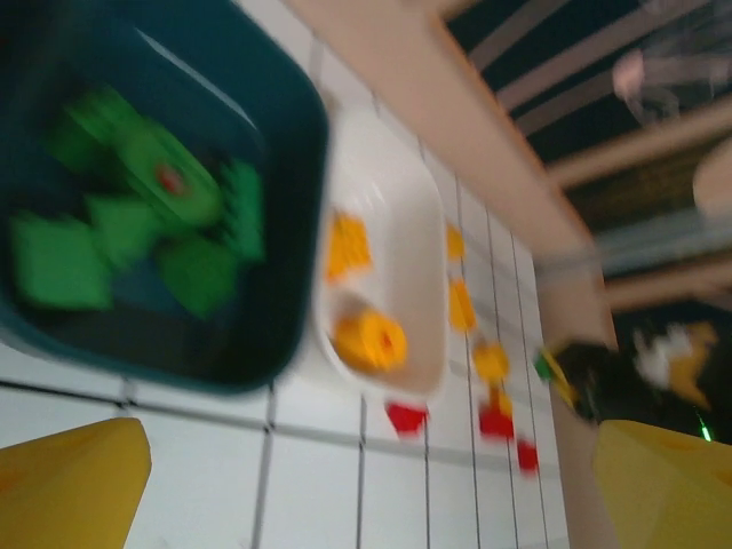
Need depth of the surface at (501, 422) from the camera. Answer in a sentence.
The camera is 0.558 m from the surface at (501, 422).
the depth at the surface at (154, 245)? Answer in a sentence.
The depth is 0.274 m.
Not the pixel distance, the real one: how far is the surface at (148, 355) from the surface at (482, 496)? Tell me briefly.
Around 0.413 m, point to point.
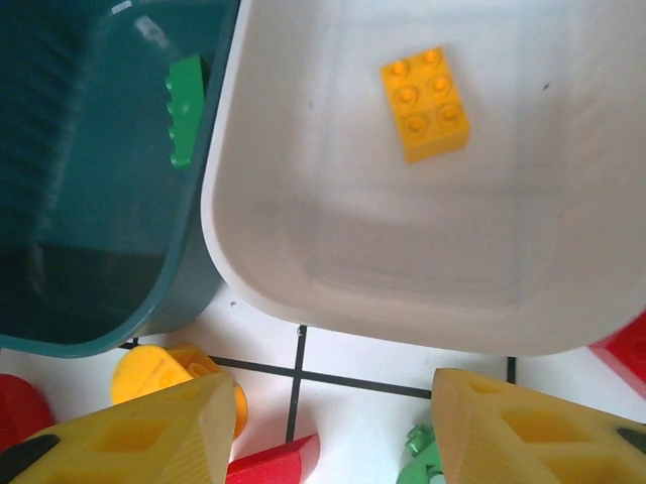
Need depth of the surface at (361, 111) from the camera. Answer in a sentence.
The camera is 0.221 m from the surface at (361, 111).
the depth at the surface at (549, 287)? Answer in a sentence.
The depth is 0.171 m.
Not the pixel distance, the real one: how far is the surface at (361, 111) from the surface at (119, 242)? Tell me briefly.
Around 0.165 m, point to point.
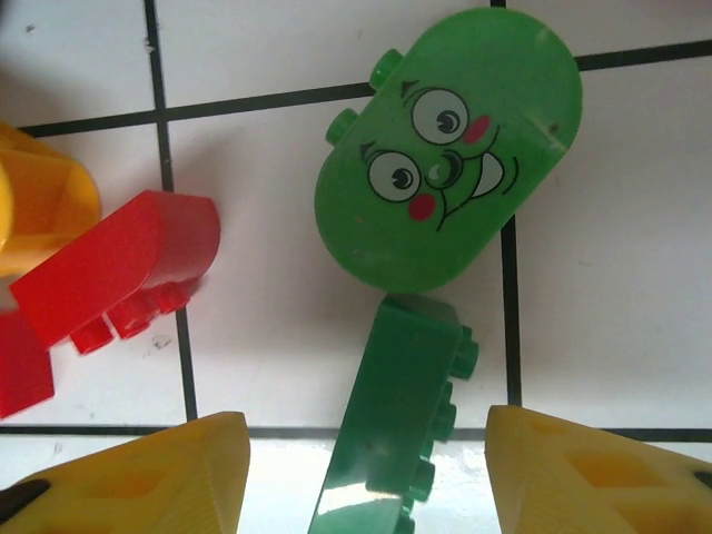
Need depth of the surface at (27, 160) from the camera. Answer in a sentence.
The camera is 0.118 m from the surface at (27, 160).
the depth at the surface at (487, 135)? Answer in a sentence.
The depth is 0.088 m.
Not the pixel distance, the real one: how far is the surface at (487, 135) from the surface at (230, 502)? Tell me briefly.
Around 0.087 m, point to point.
